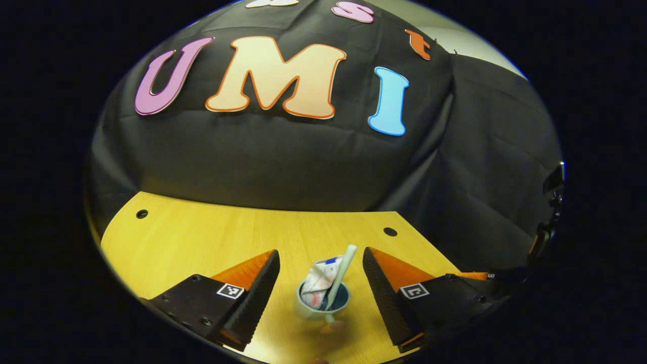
Input: How far into the scene is the surface at (237, 172), counting from the camera? I need it in cm.
Output: Approx. 41.5 centimeters.
Input: which is nearer, the surface at (379, 161) or the surface at (277, 115)
Output: The surface at (277, 115).
Input: Tell me the distance from the camera to the surface at (357, 297). I need it in cm.
Output: Approx. 26.8 centimeters.
